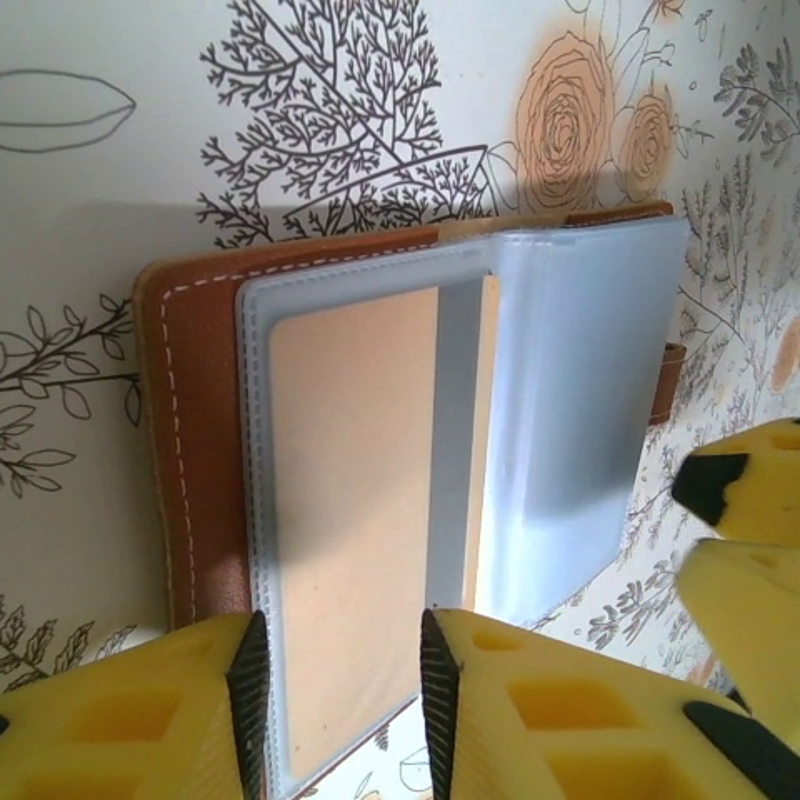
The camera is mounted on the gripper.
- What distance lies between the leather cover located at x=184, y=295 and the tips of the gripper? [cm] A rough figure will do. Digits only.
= 5
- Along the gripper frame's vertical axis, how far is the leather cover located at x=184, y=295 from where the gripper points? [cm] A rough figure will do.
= 5 up
